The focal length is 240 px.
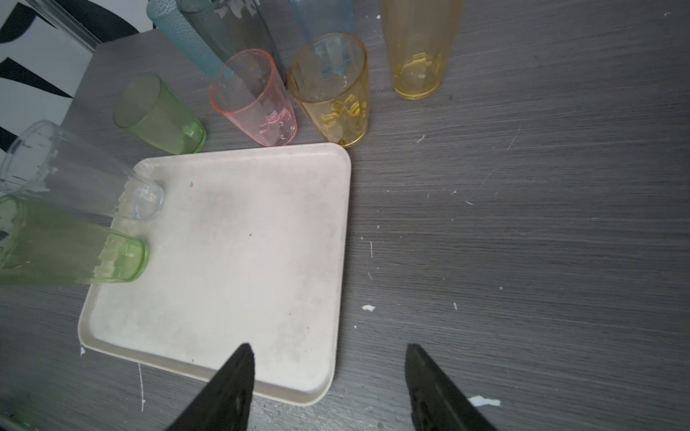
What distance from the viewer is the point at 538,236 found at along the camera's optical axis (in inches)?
8.75

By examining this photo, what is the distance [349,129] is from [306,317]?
20.1cm

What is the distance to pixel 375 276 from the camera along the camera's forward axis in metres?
0.256

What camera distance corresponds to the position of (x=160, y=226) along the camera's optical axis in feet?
1.177

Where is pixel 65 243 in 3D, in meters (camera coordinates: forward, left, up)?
(0.262, 0.292, -0.027)

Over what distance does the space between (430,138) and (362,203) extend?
0.107 m

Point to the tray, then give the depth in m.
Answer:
[224, 262], 0.311 m

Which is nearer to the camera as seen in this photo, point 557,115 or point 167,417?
point 557,115

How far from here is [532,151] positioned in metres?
0.245

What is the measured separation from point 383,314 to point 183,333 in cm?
24.7

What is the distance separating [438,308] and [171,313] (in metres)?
0.321

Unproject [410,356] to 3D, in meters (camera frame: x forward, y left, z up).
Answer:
(0.092, -0.029, -0.050)

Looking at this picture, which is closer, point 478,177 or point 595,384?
point 595,384

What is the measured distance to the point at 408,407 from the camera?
216mm

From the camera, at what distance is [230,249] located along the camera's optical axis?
1.027ft

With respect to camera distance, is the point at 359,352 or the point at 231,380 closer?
the point at 231,380

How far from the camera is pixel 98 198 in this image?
0.295 meters

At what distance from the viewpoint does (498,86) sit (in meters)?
0.276
